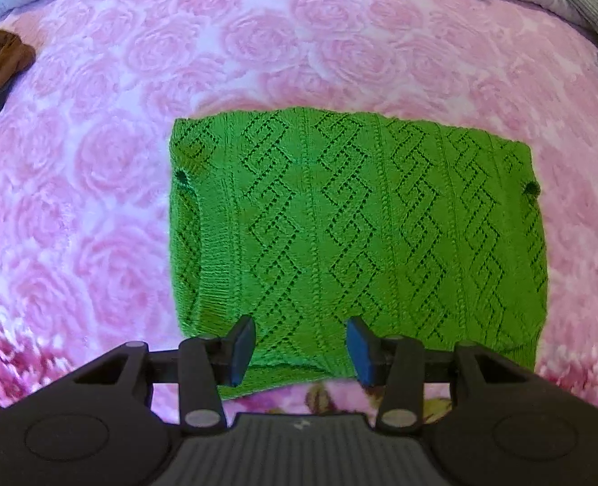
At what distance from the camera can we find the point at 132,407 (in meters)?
0.06

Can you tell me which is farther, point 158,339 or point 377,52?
point 377,52

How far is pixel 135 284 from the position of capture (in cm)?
30.9

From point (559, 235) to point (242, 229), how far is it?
1.321 feet

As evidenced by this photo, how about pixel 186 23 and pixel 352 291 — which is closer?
pixel 352 291

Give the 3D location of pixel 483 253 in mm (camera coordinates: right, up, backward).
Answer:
(183, -10, -298)

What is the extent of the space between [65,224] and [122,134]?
0.429 ft

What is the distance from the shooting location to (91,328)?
0.963ft

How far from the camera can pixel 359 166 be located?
0.32 meters

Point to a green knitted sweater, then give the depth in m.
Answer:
[355, 235], 0.300 m

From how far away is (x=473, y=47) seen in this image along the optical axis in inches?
17.57

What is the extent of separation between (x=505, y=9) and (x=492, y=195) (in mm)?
545

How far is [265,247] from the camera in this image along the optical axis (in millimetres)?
296

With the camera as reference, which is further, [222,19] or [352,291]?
[222,19]

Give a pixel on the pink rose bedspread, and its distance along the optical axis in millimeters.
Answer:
(86, 171), 347 millimeters

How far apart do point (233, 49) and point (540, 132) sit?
1.568 feet

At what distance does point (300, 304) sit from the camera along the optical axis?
0.930ft

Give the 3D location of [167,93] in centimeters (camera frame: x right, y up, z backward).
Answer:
(-17.1, 19.5, -38.4)

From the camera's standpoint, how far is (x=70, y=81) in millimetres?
392
